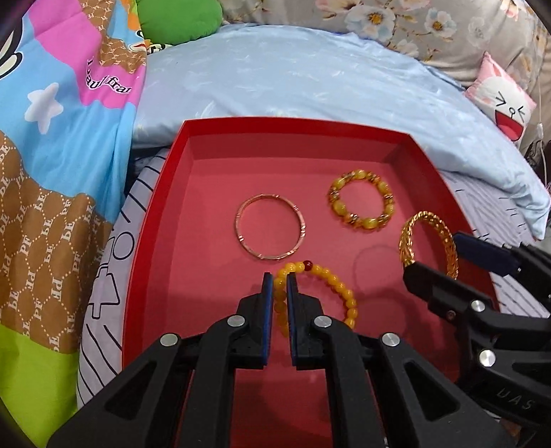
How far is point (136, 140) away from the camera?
198 mm

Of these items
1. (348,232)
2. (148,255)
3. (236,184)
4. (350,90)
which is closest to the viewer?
(148,255)

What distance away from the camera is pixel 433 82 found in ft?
1.686

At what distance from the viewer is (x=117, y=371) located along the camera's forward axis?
0.318ft

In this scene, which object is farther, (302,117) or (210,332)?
(302,117)

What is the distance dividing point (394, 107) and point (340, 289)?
0.954 ft

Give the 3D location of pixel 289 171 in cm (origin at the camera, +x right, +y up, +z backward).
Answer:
(1.4, 5.1, -21.0)

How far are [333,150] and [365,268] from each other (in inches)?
4.94

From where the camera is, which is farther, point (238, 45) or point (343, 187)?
point (238, 45)

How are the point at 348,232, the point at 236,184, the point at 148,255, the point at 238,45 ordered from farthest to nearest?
the point at 238,45
the point at 236,184
the point at 348,232
the point at 148,255

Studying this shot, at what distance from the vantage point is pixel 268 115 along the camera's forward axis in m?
0.200

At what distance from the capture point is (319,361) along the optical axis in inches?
2.55

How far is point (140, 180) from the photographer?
195 mm

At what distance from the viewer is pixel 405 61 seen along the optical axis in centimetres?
58.1

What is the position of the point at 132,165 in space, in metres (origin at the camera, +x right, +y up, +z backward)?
(-0.170, 0.068, -0.215)

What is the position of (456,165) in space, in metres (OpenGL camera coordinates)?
(0.262, 0.084, -0.230)

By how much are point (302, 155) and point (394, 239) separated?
12.4 centimetres

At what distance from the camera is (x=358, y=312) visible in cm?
13.8

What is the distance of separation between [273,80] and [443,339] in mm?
359

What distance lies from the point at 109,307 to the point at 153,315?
0.054m

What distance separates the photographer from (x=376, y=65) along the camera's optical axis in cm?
43.9

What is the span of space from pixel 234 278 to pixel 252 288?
14mm

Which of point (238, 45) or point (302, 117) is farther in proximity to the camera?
point (238, 45)
